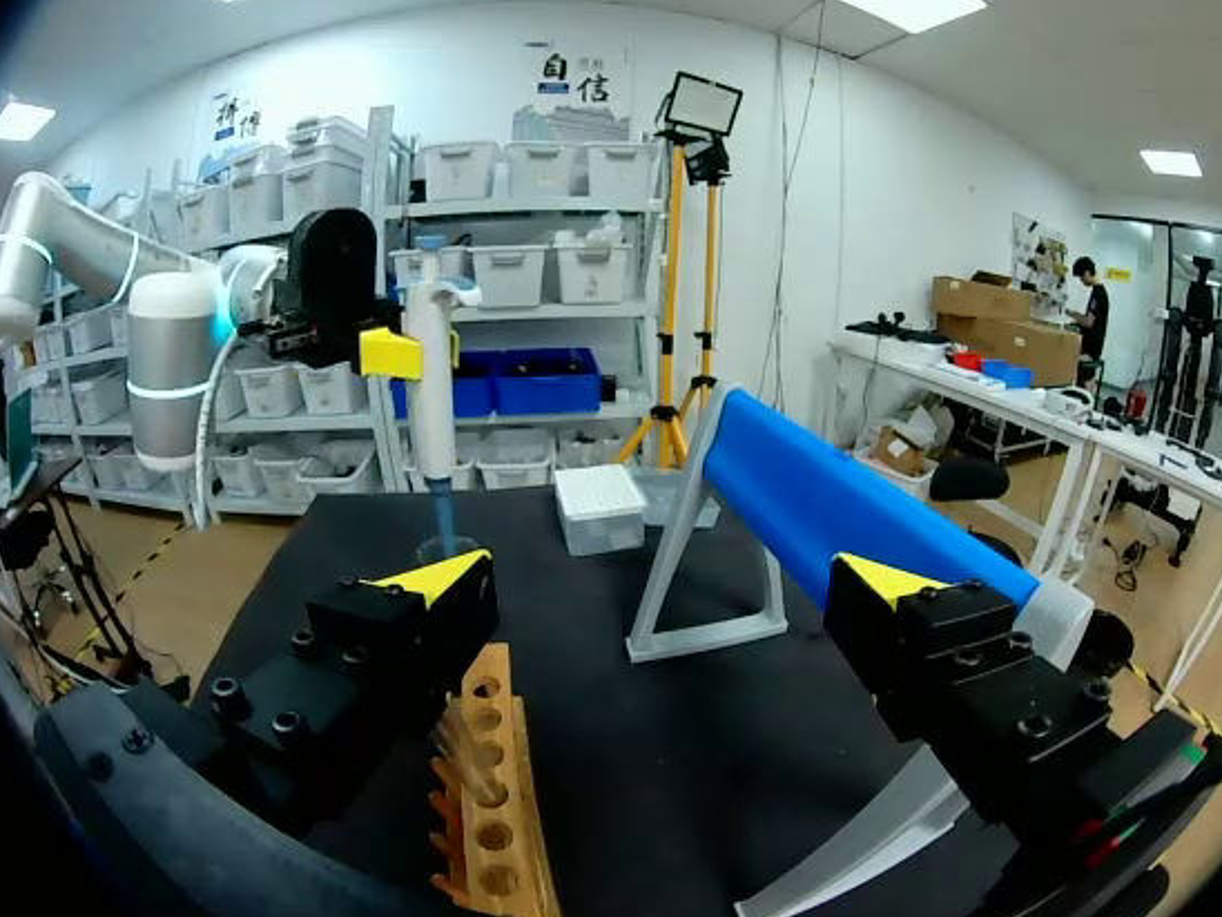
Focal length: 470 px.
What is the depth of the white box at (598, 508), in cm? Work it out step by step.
Actual size ≈ 10.6 cm
Edge pixels: (561, 514), (645, 502)
Size in pixels = √((645 − 561)² + (514 − 502)²) = 85 px
Distance from the camera = focal length × actual size / size in pixels = 470 × 10.6 / 85 = 58.6 cm
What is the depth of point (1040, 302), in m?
3.321
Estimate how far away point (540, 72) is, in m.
1.925
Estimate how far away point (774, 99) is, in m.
2.287
